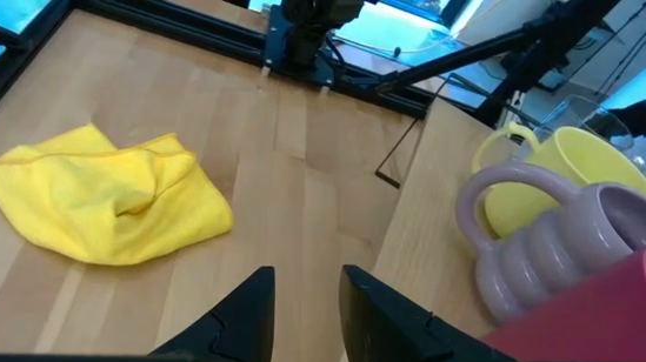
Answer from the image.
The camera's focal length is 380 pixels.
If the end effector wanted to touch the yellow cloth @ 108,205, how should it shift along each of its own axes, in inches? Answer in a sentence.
In the end effector's own frame, reaching the yellow cloth @ 108,205 takes a move of 6.3 inches left, 2.1 inches down and 9.0 inches forward.
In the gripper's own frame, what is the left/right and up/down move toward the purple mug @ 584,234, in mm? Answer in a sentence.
The sideways and vertical offset from the gripper's axis to the purple mug @ 584,234 is 176 millimeters right and 33 millimeters down.
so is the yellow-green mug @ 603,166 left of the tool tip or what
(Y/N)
N
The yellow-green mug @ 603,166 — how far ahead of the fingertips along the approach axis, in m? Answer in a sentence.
In the gripper's forward direction, the gap from the tips to the yellow-green mug @ 603,166 measures 0.223 meters.
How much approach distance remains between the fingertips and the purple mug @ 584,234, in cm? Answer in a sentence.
The forward offset of the purple mug @ 584,234 from the gripper's fingertips along the gripper's pointing direction is 11.3 centimeters.
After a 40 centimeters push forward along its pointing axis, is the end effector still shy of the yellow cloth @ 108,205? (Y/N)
N
